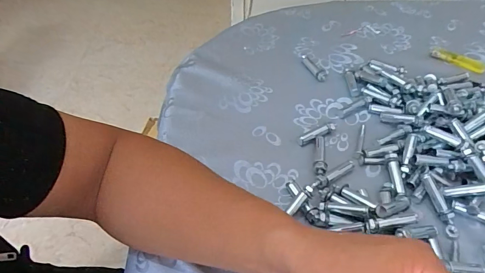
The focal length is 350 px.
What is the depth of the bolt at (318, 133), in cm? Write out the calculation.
Edges: (298, 142), (335, 125)
Actual size ≈ 5.1 cm
Apparent size = √((335 - 298)² + (142 - 125)²) = 41 px
Distance = focal length · actual size / apparent size = 350 · 5.1 / 41 = 43.5 cm
